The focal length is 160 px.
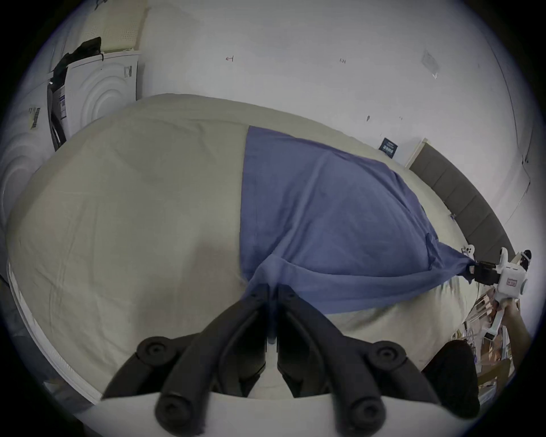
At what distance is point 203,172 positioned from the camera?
0.754 feet

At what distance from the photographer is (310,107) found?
841 millimetres

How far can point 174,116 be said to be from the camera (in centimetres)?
36.8

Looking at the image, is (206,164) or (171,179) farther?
(206,164)

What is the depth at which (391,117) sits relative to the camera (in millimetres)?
816

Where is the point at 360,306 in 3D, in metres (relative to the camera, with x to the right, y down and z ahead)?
(0.109, 0.110, 0.165)

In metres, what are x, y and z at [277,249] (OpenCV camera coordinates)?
(0.005, 0.034, 0.179)

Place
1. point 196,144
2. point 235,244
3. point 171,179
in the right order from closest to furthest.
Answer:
1. point 235,244
2. point 171,179
3. point 196,144

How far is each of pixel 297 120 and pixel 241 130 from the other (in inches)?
18.50

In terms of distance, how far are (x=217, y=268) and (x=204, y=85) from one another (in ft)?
3.56

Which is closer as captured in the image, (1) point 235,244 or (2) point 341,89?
(1) point 235,244

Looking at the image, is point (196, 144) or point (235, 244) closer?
point (235, 244)

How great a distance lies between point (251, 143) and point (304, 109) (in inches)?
30.92

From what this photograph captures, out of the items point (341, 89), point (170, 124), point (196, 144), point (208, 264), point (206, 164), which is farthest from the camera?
point (341, 89)

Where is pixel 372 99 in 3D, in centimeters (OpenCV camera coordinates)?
(66.7, -80.8, 74.8)

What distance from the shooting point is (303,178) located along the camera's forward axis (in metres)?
0.27

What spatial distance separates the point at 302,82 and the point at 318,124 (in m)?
0.29

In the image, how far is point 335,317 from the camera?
15.5 cm

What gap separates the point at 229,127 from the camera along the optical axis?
0.37m

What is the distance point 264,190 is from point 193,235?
0.397 ft

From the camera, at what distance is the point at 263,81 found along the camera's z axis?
719mm

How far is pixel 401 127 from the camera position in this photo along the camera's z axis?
0.85 metres

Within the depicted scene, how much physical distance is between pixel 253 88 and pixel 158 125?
716 millimetres
